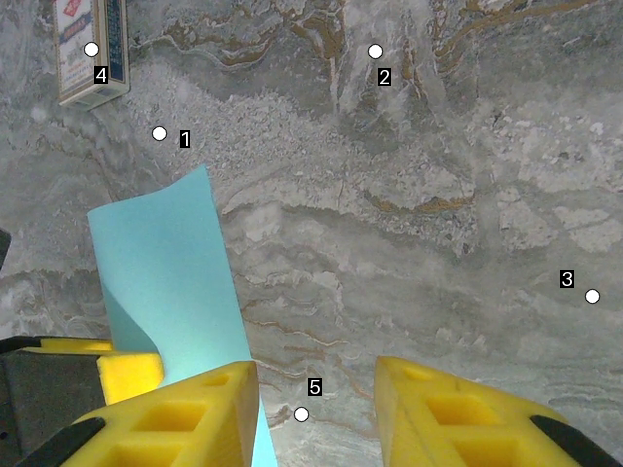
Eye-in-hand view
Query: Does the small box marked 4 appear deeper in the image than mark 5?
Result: Yes
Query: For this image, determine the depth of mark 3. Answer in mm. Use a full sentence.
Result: From the lens, mark 3 is about 107 millimeters away.
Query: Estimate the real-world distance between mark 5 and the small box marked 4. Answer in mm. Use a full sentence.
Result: The small box marked 4 lies at a distance from mark 5 of about 242 millimeters.
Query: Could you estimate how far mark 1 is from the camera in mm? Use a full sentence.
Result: Mark 1 sits 223 millimeters from the camera.
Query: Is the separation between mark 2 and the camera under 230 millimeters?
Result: Yes
